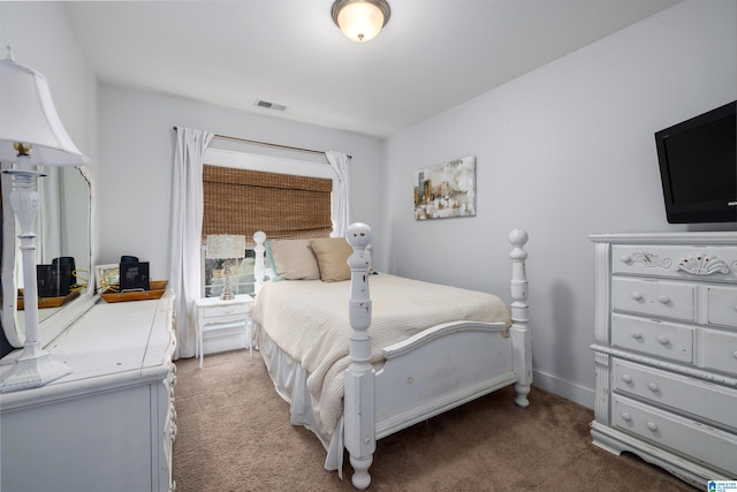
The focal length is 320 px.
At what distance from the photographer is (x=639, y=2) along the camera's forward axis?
1.83m

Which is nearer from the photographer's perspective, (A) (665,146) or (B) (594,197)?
(A) (665,146)

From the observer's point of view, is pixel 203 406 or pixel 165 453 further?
pixel 203 406

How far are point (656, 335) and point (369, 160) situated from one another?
3338 mm

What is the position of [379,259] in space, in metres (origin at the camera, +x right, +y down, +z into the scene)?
(0.15, 0.19, 4.26)

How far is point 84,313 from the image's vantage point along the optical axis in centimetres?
162

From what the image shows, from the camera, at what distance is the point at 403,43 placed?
215 cm

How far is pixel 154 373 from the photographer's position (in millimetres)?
895

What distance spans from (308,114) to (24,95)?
2.81m

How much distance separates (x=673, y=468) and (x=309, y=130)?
3.88 metres

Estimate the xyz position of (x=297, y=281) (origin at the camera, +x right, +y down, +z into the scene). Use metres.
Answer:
(-0.64, 0.32, 2.89)

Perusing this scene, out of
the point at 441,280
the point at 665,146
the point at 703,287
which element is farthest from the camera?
the point at 441,280

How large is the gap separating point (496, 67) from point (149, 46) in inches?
100

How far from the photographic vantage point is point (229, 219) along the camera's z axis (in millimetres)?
3266

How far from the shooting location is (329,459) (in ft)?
5.08

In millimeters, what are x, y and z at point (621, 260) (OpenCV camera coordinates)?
(1333, 79, 1678)

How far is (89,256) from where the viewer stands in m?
2.04

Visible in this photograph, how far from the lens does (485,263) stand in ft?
9.56

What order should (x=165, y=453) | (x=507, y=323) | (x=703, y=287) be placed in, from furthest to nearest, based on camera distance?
(x=507, y=323) > (x=703, y=287) > (x=165, y=453)

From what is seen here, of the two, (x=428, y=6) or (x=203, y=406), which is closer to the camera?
(x=428, y=6)

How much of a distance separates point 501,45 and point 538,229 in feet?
4.49

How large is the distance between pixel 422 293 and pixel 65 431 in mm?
1939

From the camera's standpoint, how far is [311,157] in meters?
3.72
